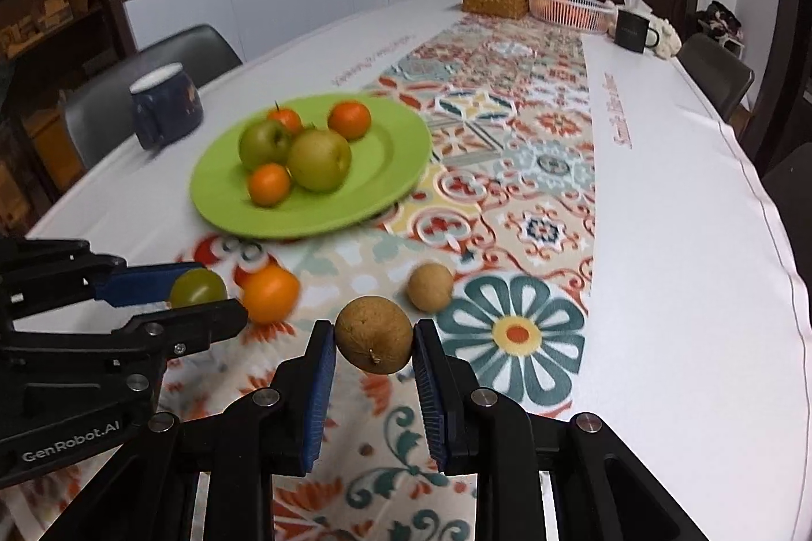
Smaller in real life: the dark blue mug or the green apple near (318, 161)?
green apple

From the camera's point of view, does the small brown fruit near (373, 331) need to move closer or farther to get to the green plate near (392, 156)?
farther

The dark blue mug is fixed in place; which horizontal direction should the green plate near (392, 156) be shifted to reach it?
left

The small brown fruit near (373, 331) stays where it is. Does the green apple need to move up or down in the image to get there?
down

